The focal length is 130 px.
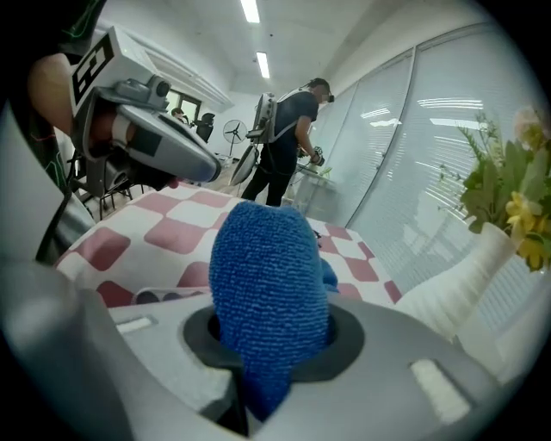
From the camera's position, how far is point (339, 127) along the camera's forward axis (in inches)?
61.29

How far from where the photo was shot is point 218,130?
3.16 m

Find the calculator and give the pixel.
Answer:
[158, 296]

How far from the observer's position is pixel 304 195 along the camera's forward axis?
1869 millimetres

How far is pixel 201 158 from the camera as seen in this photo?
0.290ft

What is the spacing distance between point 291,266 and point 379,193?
3.341 feet

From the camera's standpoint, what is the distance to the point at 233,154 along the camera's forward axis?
3.44 metres

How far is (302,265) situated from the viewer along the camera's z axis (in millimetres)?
62

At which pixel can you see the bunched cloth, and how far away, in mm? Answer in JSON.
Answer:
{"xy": [267, 283], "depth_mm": 55}

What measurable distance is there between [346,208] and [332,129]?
157.7 cm

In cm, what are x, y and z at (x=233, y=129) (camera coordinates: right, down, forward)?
(-120.2, -251.6, 313.0)

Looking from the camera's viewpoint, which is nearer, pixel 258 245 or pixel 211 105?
pixel 258 245

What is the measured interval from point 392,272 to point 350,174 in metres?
0.94

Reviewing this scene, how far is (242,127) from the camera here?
3.11 m

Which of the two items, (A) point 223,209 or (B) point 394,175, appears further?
(B) point 394,175

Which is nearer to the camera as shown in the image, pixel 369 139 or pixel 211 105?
pixel 369 139

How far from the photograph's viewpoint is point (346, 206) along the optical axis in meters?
1.09

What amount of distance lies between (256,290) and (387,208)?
3.088ft

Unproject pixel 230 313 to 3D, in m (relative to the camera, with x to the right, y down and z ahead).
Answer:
(-0.022, 0.044, 0.051)
